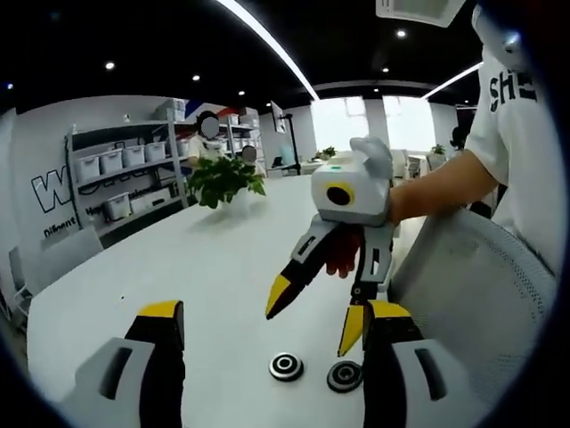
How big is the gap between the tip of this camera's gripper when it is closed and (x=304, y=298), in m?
0.231

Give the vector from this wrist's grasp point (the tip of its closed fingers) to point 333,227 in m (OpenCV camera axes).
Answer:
(0.052, -0.047, 0.081)

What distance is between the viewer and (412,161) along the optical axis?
153.17 inches

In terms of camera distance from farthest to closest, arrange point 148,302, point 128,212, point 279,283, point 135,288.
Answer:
point 128,212, point 135,288, point 148,302, point 279,283

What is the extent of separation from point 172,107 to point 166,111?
0.116 m

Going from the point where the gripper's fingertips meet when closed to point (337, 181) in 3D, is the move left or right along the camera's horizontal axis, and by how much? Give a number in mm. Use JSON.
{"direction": "right", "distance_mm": 45}

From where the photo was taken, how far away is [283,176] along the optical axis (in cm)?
206.2

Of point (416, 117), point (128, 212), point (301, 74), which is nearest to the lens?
point (128, 212)

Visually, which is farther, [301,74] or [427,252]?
[301,74]

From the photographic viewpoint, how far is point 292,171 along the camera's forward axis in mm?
2209

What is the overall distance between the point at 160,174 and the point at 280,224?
2.613 m

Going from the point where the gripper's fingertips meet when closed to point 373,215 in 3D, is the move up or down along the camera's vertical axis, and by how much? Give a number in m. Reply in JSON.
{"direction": "up", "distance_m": 0.060}

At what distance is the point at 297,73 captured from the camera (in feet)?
9.342

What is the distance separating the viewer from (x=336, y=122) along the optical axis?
5012 millimetres

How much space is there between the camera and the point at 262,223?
739 mm

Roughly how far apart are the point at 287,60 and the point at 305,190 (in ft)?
8.618

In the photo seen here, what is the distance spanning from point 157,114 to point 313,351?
3.271 metres

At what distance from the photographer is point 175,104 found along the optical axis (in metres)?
2.113

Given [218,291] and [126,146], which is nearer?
[218,291]

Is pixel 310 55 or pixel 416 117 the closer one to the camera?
pixel 310 55

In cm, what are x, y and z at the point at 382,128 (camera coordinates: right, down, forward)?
(302.9, -263.8, 461.4)

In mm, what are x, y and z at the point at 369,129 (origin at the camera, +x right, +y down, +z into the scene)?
(2621, -2604, 4763)

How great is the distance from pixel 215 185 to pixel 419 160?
15.704 feet

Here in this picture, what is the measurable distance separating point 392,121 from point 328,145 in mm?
2235

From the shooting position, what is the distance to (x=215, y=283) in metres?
0.399

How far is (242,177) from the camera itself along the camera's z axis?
2.649ft

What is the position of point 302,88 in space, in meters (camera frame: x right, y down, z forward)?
(0.578, -3.533, 4.310)
